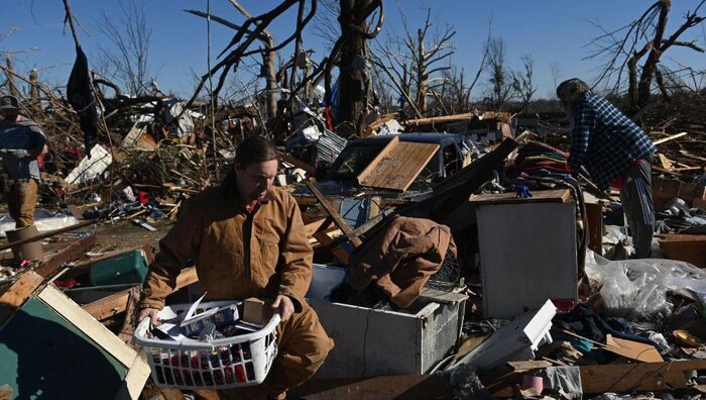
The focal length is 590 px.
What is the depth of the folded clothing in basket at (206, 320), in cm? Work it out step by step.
Opposite edges: (181, 330), (239, 317)
True size ≈ 26.9 cm
Size in pixels = √((239 - 181)² + (330 - 317)²) = 59 px
Distance = focal length × true size / size in pixels = 590 × 26.9 / 59 = 269.0 cm
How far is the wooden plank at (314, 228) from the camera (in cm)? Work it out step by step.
Opposite edges: (304, 227), (326, 219)
True size ≈ 21.6 cm
Size in pixels = √((326 - 304)² + (227 - 219)²) = 23 px
Distance = focal length × true size / size in pixels = 590 × 21.6 / 23 = 554.1 cm
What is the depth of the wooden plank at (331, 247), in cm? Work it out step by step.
Opposite edges: (314, 258), (349, 258)
True size ≈ 29.2 cm
Size in pixels = 349 - 314 = 35 px
Distance = focal length × true size / size in pixels = 590 × 29.2 / 35 = 492.2 cm
